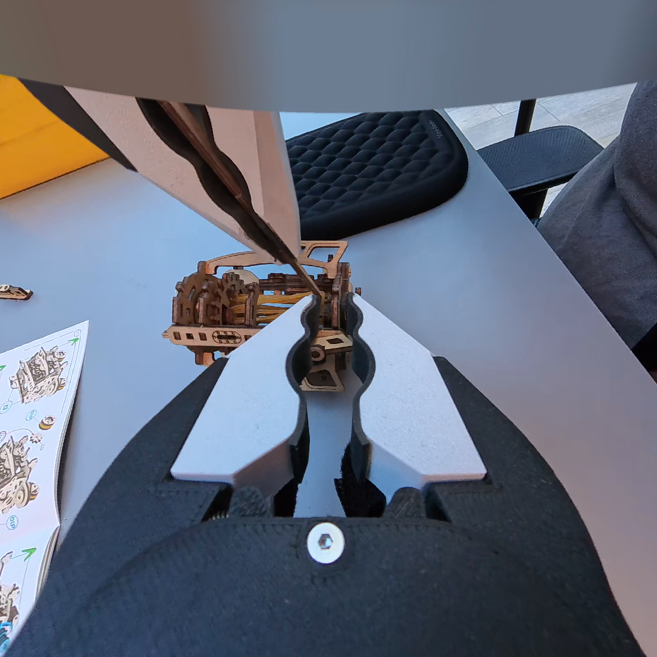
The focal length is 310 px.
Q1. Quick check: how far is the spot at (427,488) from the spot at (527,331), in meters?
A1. 0.157 m

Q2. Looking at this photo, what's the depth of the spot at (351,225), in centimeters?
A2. 23.8 cm

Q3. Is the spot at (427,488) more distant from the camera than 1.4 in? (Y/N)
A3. Y

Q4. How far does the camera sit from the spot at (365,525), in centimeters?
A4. 5.3 cm

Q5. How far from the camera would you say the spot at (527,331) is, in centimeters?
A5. 18.1 cm

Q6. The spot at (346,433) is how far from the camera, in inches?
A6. 7.1 in

